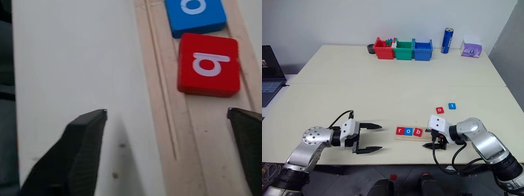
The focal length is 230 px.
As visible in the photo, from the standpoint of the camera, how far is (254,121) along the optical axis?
0.08 m

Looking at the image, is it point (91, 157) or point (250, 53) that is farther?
point (250, 53)

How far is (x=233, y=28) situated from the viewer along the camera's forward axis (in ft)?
0.42

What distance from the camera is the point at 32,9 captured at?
0.515 feet

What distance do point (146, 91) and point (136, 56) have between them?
0.02m

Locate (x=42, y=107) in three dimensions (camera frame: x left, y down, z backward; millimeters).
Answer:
(52, 6, -138)

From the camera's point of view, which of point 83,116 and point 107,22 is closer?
point 83,116

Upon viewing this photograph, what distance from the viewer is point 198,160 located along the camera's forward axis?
0.12 metres

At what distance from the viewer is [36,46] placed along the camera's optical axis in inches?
5.88

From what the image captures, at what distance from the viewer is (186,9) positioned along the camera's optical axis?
0.428 feet

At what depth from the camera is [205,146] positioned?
4.58 inches

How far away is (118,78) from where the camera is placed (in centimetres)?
13.6

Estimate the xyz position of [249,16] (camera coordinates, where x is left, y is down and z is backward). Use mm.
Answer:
(-74, -51, -136)

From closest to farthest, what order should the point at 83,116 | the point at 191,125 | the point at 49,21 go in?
the point at 83,116 → the point at 191,125 → the point at 49,21

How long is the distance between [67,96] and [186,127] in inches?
2.82

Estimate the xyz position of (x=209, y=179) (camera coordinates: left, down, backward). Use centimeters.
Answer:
(-3.9, 4.1, -11.2)

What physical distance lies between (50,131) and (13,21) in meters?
0.08

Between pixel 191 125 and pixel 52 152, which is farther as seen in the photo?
pixel 191 125

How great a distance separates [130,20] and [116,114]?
6.2cm

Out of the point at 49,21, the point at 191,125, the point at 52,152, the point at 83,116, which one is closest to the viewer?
the point at 52,152

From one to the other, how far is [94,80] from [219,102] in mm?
74

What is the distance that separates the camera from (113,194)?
0.12 metres

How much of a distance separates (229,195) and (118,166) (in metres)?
0.06
